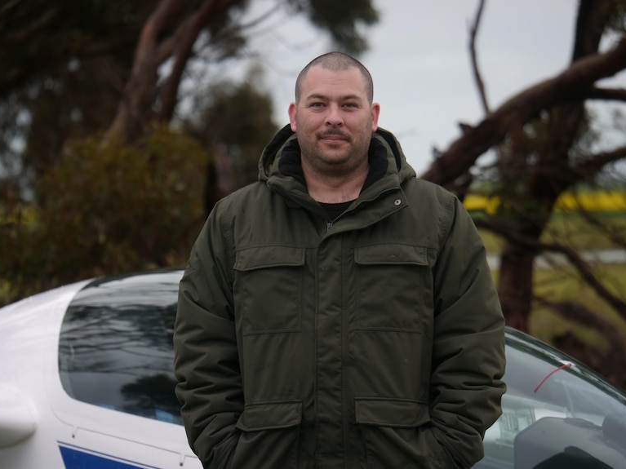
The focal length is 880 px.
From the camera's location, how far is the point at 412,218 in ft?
7.73

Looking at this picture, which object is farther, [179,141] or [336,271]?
[179,141]

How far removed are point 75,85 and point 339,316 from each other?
16.0 metres

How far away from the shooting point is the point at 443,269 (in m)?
2.32

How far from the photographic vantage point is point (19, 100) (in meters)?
17.0

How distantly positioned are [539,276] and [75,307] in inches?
593

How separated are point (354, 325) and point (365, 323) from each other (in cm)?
3

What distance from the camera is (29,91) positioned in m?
16.9

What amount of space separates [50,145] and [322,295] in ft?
53.2

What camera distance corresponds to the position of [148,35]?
1061 cm

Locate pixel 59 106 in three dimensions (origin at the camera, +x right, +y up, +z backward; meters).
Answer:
(-4.96, 2.51, -17.23)

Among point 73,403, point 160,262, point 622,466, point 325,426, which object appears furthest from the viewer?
point 160,262

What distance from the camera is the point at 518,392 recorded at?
291cm

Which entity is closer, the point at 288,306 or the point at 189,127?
the point at 288,306

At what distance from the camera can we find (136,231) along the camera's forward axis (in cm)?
697

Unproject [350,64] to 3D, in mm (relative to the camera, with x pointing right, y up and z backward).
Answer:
(106, 482, -2484)

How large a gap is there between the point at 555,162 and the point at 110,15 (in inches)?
301

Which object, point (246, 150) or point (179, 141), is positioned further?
point (246, 150)

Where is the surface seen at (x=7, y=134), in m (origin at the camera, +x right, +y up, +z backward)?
(-5.92, 1.95, -17.06)

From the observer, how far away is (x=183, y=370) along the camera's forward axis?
2362mm

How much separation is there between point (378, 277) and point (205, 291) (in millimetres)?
484

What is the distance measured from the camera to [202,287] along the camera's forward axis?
2.41 metres

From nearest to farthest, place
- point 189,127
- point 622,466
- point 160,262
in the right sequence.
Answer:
point 622,466 → point 160,262 → point 189,127
